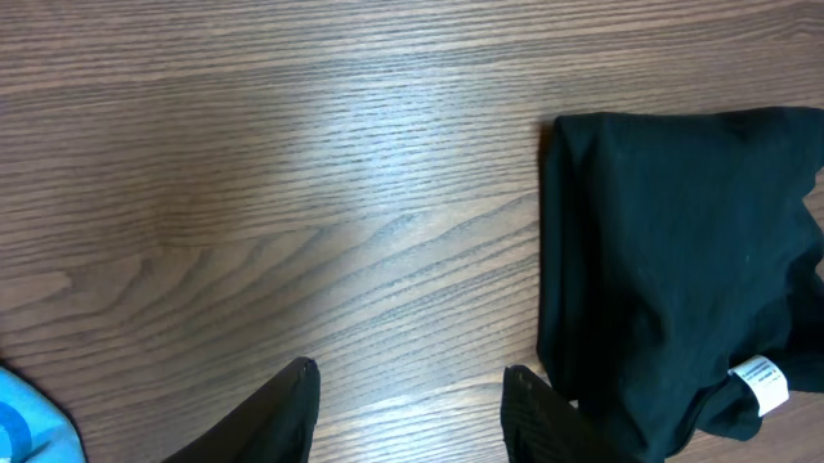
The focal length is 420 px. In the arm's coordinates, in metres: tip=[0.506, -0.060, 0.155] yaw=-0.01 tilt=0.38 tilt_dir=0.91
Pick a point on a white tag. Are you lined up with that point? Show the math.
White tag: at (760, 372)
Where the gripper would land: (348, 248)
Error right in the picture ≈ 0.258 m
Error up in the picture ≈ -0.080 m
Picture right, in the arm's axes = (cos(yaw), sin(yaw)) = (cos(-0.01), sin(-0.01)) = (1.000, -0.010)
Picture up, in the arm's axes = (-sin(yaw), cos(yaw)) = (0.010, 1.000)
Move = error right × picture right + error up × picture up = 0.258 × (1.000, -0.010) + (-0.080) × (0.010, 1.000) = (0.257, -0.083) m
Target = tip + move = (0.506, -0.060) + (0.257, -0.083) = (0.763, -0.143) m
Distance to move = √(0.257² + (-0.083)²) = 0.270 m
Lined up (within 0.02 m)? 0.270 ≥ 0.02, so no
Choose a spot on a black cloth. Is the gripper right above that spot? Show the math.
Black cloth: at (683, 288)
Where the gripper would land: (348, 248)
Error right in the picture ≈ 0.197 m
Error up in the picture ≈ -0.023 m
Picture right, in the arm's axes = (cos(yaw), sin(yaw)) = (cos(-0.01), sin(-0.01)) = (1.000, -0.010)
Picture up, in the arm's axes = (-sin(yaw), cos(yaw)) = (0.010, 1.000)
Move = error right × picture right + error up × picture up = 0.197 × (1.000, -0.010) + (-0.023) × (0.010, 1.000) = (0.197, -0.025) m
Target = tip + move = (0.506, -0.060) + (0.197, -0.025) = (0.703, -0.085) m
Distance to move = √(0.197² + (-0.025)²) = 0.199 m
Lined up (within 0.02 m)? 0.199 ≥ 0.02, so no
